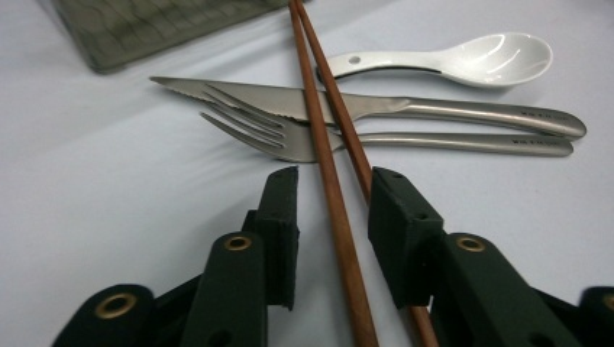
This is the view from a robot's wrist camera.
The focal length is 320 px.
1. Does the white ceramic spoon at x=491, y=58 sit beyond the 30 centimetres mark from the camera?
nope
2. For this image, determine the depth of the steel fork at x=254, y=129.
roughly 14.2 centimetres
3. how far apart the white ceramic spoon at x=491, y=58 and the steel fork at x=254, y=129
roughly 14.9 centimetres
